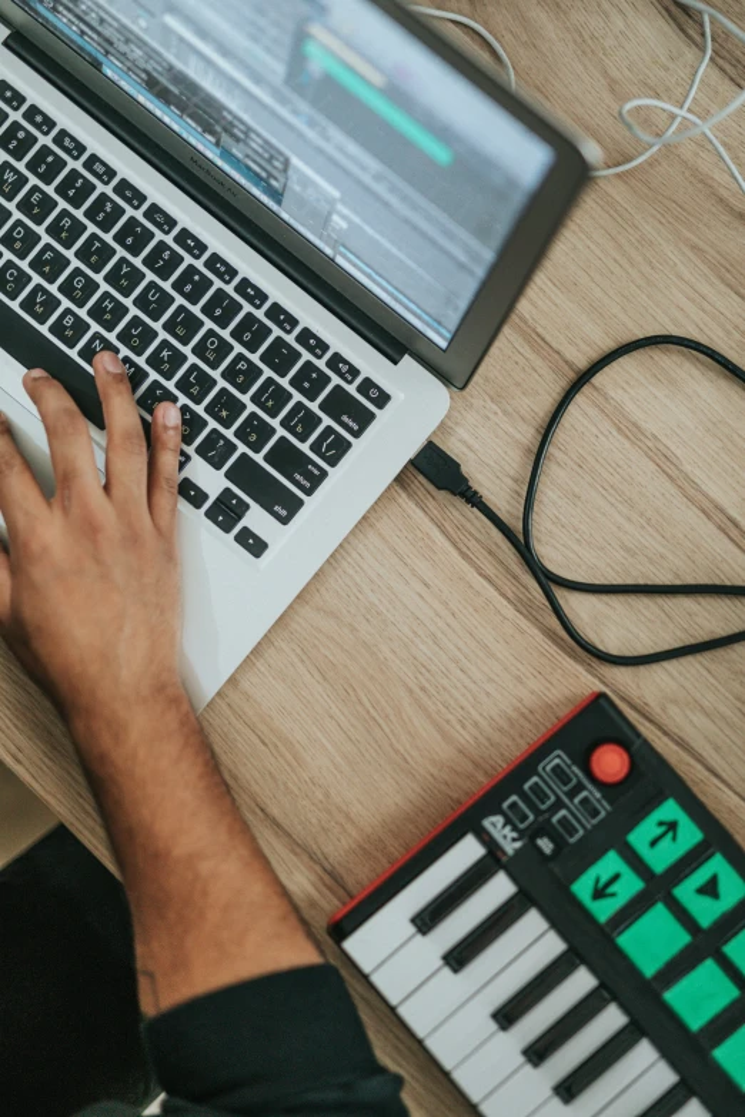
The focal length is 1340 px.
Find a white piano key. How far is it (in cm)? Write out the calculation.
Pixel: (478, 977)
Opposite edges: (410, 1027), (554, 932)
Apparent size = √((554 - 410)² + (1027 - 932)²) = 173 px
Real size ≈ 8.0 cm
Distance from the camera = focal length × real size / apparent size = 1340 × 8.0 / 173 = 62.0 cm
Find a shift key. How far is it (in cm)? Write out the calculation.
Pixel: (264, 488)
Opposite edges: (233, 462), (296, 515)
Apparent size = √((296 - 233)² + (515 - 462)²) = 82 px
Real size ≈ 4.0 cm
Distance from the camera = focal length × real size / apparent size = 1340 × 4.0 / 82 = 65.4 cm
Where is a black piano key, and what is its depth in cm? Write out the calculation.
Pixel: (487, 932)
Opposite edges: (448, 966), (527, 898)
Apparent size = √((527 - 448)² + (966 - 898)²) = 104 px
Real size ≈ 4.8 cm
Distance from the camera = focal length × real size / apparent size = 1340 × 4.8 / 104 = 61.8 cm
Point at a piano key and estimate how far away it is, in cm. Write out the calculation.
Pixel: (441, 940)
Opposite edges: (380, 992), (511, 882)
Apparent size = √((511 - 380)² + (992 - 882)²) = 171 px
Real size ≈ 7.9 cm
Distance from the camera = focal length × real size / apparent size = 1340 × 7.9 / 171 = 61.9 cm
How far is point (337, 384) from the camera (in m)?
0.66
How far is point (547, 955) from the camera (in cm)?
61.9
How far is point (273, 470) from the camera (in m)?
0.65
